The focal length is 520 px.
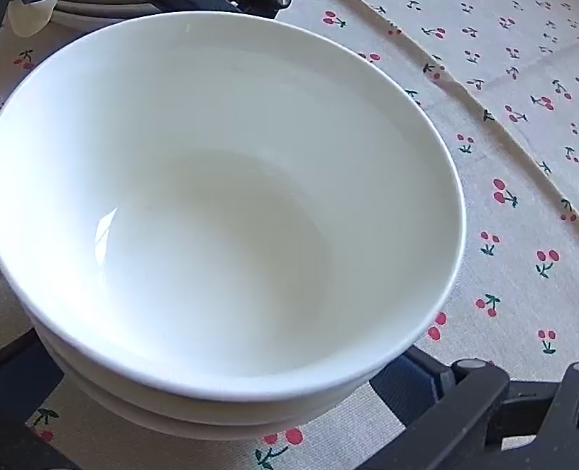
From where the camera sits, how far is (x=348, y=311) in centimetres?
12.7

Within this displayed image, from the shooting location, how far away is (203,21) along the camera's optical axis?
0.130 m

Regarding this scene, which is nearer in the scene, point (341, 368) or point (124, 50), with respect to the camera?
point (341, 368)

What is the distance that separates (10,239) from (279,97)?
83 mm

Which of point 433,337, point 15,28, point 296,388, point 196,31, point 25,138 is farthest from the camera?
point 433,337

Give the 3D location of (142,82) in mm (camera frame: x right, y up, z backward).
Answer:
(-38, 40, -130)

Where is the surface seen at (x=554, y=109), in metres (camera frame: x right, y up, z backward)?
(0.172, 0.077, -0.303)

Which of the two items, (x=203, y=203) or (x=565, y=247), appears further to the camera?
(x=565, y=247)

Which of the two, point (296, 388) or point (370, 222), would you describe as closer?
point (296, 388)

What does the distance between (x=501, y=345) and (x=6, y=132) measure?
0.638 feet

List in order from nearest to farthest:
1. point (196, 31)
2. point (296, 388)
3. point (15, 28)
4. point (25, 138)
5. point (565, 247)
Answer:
1. point (296, 388)
2. point (25, 138)
3. point (196, 31)
4. point (15, 28)
5. point (565, 247)

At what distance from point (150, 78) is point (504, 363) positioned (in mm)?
171

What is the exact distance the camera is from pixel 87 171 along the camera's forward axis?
0.127 metres

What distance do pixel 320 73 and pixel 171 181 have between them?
0.051m

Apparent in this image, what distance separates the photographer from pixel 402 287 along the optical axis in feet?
0.375

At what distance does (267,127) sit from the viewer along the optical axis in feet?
0.483

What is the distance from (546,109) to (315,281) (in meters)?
0.243

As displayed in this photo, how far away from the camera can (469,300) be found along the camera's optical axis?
0.214 meters

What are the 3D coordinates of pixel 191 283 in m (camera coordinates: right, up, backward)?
(-0.025, -0.013, -0.134)

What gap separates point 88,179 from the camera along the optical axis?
12.8cm

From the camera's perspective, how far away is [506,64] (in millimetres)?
317

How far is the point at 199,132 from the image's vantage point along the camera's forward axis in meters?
0.146

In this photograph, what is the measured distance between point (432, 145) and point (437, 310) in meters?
0.045
